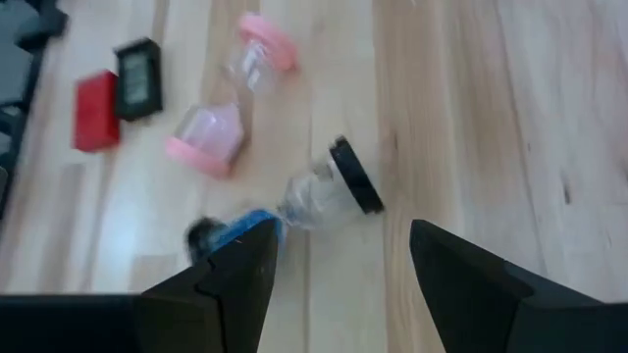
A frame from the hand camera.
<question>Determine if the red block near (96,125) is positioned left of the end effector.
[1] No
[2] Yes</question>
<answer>[2]</answer>
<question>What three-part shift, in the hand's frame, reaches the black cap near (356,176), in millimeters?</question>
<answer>right 9 mm; up 3 mm; forward 45 mm</answer>
